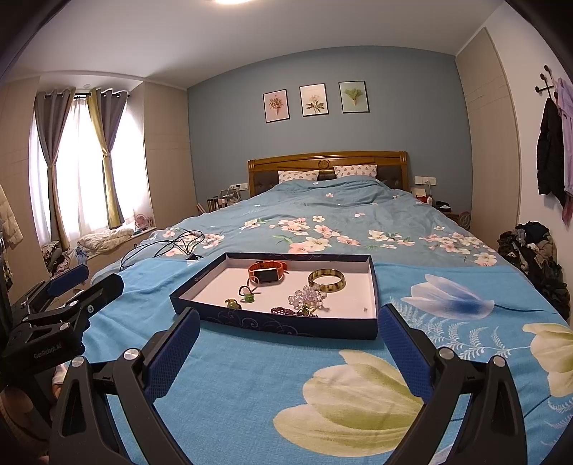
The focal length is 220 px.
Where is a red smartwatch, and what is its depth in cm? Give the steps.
Location: (269, 270)
Endpoints: (248, 273), (286, 269)
Size in pixels = √((286 − 248)² + (273 − 269)²) = 38 px
Real size ≈ 6.9 cm
Depth = focal length × real size ÷ size in pixels = 220 × 6.9 ÷ 38 = 39.9 cm
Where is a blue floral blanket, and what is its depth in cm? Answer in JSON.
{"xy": [249, 396], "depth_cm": 17.3}
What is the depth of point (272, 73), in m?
2.04
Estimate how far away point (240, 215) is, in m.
1.33
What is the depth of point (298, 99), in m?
2.10
